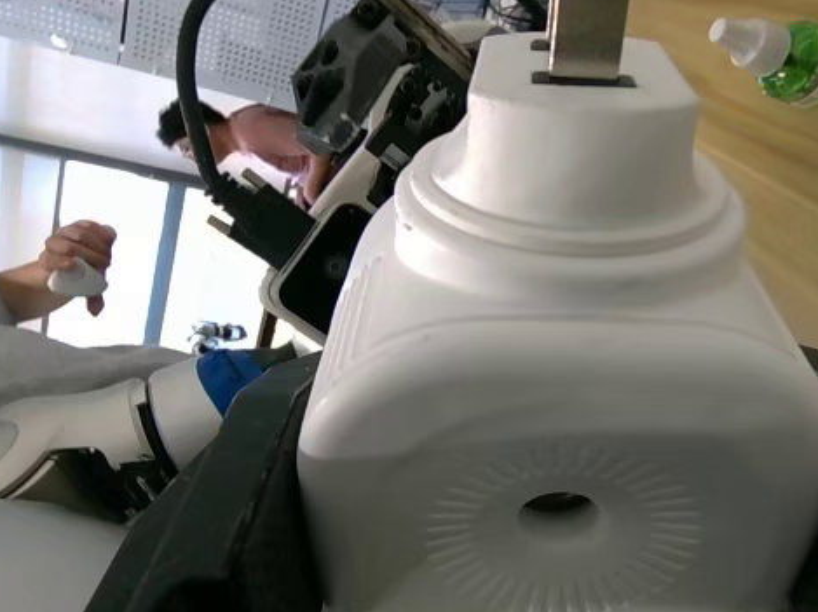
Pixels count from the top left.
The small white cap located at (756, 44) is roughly 2.5cm across.
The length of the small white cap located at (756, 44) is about 4.3cm.
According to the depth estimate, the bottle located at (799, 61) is 36.5cm from the camera.
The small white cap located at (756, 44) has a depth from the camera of 35.2cm.
